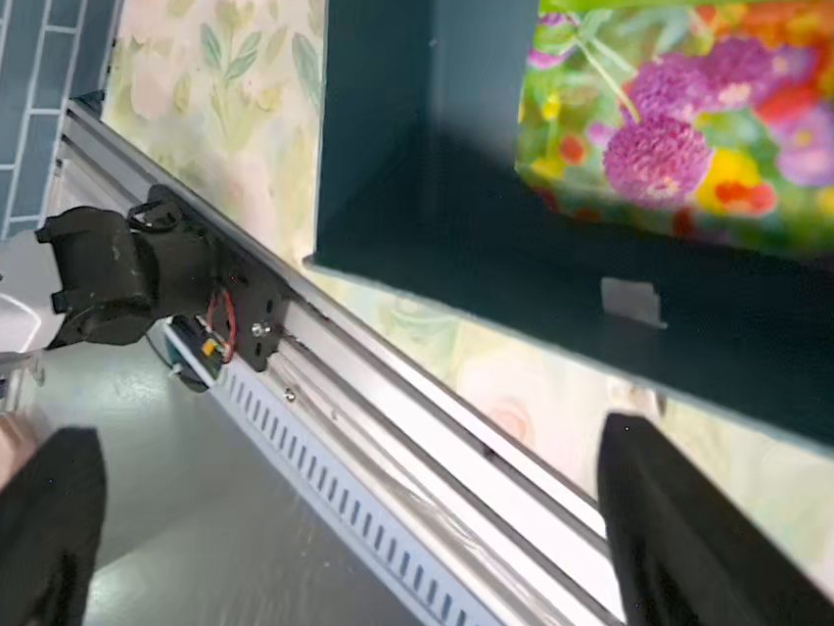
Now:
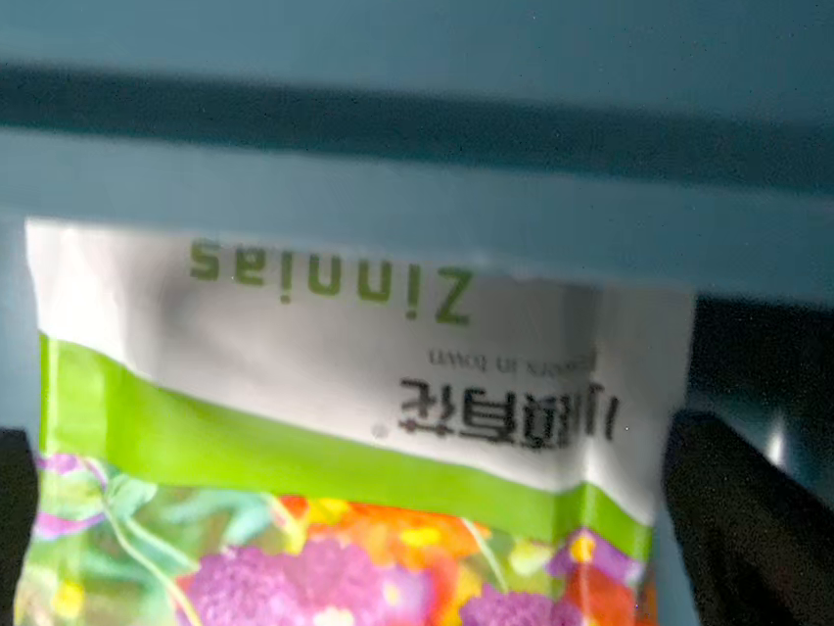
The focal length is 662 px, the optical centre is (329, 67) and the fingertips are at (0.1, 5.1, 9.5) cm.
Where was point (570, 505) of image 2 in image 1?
out of view
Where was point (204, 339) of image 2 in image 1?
out of view
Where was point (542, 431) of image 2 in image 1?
out of view
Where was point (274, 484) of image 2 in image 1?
out of view
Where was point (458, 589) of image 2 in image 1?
out of view
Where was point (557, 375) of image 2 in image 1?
out of view
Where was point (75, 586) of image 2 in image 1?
[555, 97]
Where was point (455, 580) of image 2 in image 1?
[833, 49]
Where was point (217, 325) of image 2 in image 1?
out of view
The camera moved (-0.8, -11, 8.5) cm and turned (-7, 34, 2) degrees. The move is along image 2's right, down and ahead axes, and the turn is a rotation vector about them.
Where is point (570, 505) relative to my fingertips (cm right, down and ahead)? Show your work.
Match in image 1: out of view, so can't triangulate
Depth by eye ~ 10.7 cm
Right of the camera ~ 3.9 cm
Down from the camera ~ 6.6 cm
From the fingertips = (right, down, depth) - fingertips = (3.9, 6.6, 10.7) - (0.1, 5.1, 9.5) = (3.8, 1.5, 1.2) cm
Would closing now pinch that exact spot? no
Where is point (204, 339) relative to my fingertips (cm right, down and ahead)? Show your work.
Match in image 1: out of view, so can't triangulate
Depth by eye ~ 11.2 cm
Right of the camera ~ -2.1 cm
Down from the camera ~ 4.3 cm
From the fingertips = (right, down, depth) - fingertips = (-2.1, 4.3, 11.2) - (0.1, 5.1, 9.5) = (-2.2, -0.8, 1.7) cm
Would closing now pinch that exact spot? no
